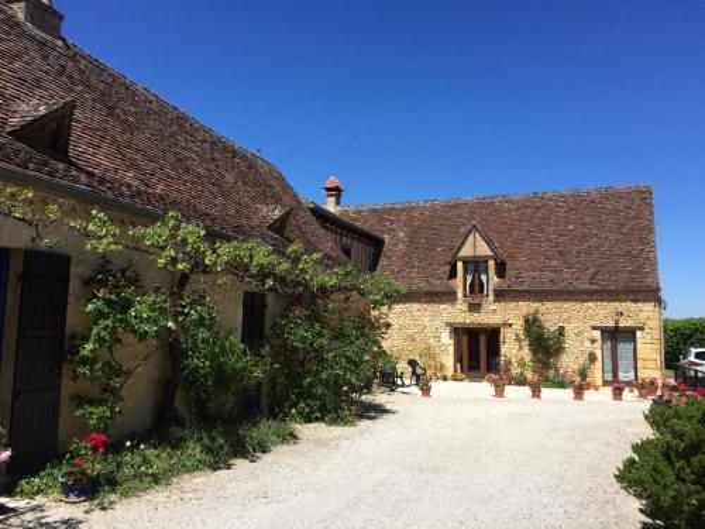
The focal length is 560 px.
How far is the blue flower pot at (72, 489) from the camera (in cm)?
538.3
